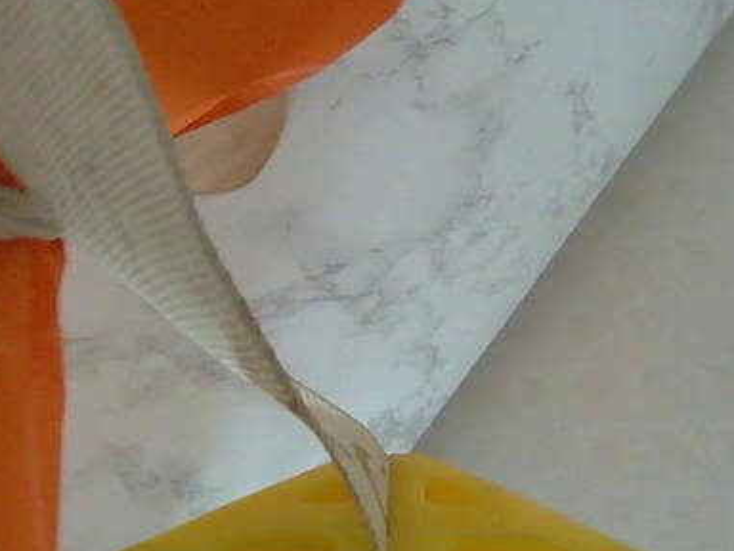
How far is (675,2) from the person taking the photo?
414 millimetres

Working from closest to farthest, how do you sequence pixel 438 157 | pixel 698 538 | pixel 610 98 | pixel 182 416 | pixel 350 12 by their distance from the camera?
pixel 350 12
pixel 182 416
pixel 438 157
pixel 610 98
pixel 698 538

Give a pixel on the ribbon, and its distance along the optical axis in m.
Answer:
[88,132], 0.085 m

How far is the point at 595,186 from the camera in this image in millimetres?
528

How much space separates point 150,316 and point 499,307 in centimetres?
35.1

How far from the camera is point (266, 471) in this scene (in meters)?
0.39

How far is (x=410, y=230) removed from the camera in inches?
13.03

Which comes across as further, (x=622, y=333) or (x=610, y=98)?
(x=622, y=333)

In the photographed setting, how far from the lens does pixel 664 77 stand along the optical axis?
0.49 meters

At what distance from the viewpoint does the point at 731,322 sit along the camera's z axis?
553mm

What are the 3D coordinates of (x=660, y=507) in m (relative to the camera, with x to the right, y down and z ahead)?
(0.225, 0.178, 0.568)

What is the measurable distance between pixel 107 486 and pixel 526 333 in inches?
16.18

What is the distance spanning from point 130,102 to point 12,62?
0.02 meters

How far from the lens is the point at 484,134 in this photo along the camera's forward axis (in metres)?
0.33

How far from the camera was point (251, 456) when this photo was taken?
1.169 feet

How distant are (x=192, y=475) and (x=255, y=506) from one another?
10.13 inches

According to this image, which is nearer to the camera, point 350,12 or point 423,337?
point 350,12

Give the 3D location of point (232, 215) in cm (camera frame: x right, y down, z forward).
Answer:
(-4.0, -1.8, 22.5)
